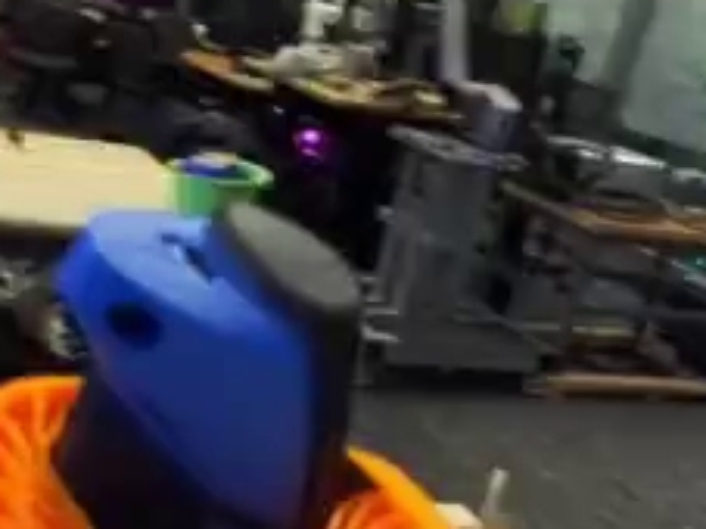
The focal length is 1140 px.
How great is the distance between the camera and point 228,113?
520.8cm

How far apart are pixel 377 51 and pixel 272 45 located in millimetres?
632

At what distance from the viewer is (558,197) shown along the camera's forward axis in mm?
4935

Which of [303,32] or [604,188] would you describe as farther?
[303,32]

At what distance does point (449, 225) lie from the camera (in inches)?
184.24

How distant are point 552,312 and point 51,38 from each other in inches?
102.10

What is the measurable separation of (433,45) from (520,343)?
1.352 meters

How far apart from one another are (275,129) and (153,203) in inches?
105.57

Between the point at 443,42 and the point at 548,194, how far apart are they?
77.3 cm

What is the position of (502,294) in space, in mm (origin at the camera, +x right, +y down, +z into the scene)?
(672, 142, 5407)

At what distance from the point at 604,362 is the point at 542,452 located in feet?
3.880

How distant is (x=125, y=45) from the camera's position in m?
5.168

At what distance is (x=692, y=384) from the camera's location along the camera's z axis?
16.512 feet

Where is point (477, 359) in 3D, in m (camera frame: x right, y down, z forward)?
(0.475, 0.375, 4.558)

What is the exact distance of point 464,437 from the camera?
13.015 feet

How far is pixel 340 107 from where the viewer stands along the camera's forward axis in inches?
187.89

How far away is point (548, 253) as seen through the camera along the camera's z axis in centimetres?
547.4

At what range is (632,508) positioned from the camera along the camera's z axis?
3703mm

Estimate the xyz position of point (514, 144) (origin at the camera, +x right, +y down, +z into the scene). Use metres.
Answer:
(0.637, -0.479, 4.799)

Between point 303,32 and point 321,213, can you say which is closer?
point 321,213
